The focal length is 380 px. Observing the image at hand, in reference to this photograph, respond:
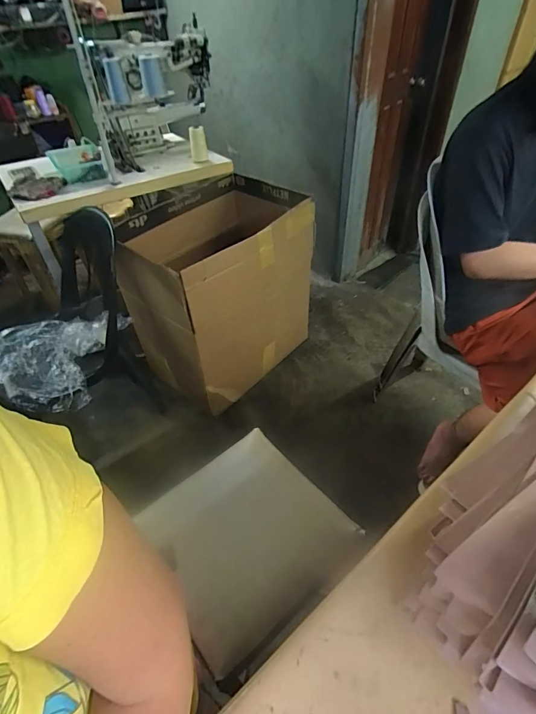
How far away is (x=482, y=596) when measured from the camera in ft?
0.936

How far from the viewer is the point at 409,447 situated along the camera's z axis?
1.373 meters

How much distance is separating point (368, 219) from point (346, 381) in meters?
1.318

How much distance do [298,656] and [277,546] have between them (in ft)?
0.909

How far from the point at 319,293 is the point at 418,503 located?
1.681 meters

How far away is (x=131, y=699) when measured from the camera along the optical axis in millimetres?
240

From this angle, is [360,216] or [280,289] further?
[360,216]

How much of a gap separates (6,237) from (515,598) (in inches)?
86.30

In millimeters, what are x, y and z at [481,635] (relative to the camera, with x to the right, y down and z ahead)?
(156, 204, 277)

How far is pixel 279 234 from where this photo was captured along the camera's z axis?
4.092 ft

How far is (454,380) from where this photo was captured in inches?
61.22

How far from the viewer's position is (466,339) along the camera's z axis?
3.019ft

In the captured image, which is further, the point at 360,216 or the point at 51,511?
the point at 360,216

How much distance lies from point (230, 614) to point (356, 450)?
36.75 inches

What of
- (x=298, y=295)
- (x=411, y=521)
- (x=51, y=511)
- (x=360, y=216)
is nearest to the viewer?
(x=51, y=511)

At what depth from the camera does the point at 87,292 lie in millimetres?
2378

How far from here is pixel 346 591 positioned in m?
0.380

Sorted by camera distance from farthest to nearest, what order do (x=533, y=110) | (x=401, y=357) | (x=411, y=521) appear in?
(x=401, y=357)
(x=533, y=110)
(x=411, y=521)

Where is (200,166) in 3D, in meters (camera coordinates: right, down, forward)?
(-0.270, -0.760, 1.509)

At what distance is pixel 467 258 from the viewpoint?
847 mm

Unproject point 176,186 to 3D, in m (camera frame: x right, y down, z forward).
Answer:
(-0.347, -0.650, 1.439)

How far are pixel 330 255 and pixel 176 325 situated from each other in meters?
1.189

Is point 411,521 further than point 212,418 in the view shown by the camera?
No
